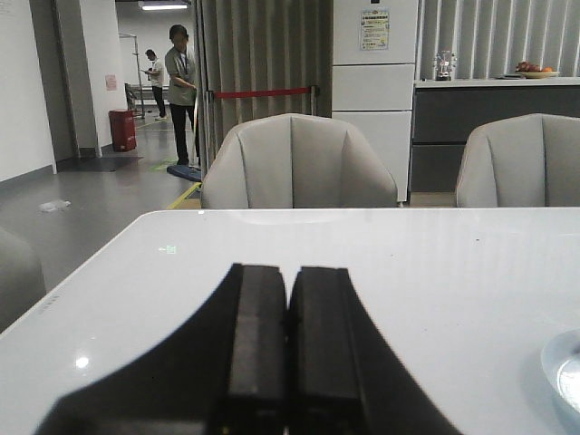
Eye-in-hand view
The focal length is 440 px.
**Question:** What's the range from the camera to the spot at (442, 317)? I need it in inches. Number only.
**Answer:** 20.1

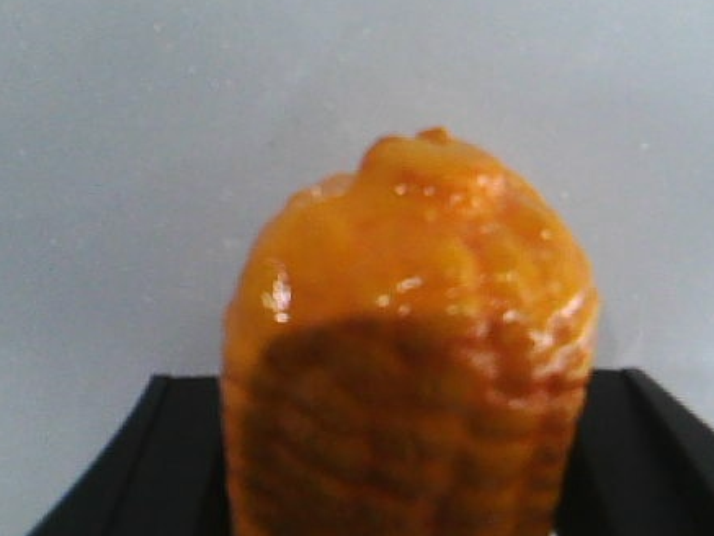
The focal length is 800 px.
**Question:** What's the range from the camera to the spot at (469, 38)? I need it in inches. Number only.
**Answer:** 4.5

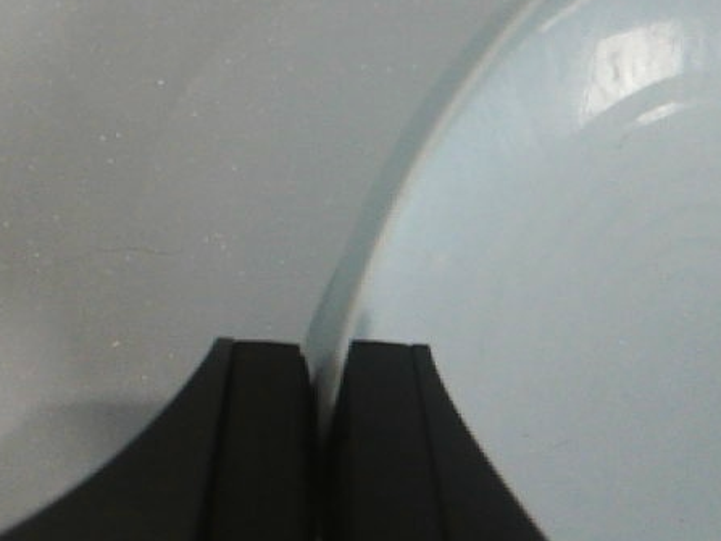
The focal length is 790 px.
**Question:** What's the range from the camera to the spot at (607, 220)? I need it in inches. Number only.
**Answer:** 5.9

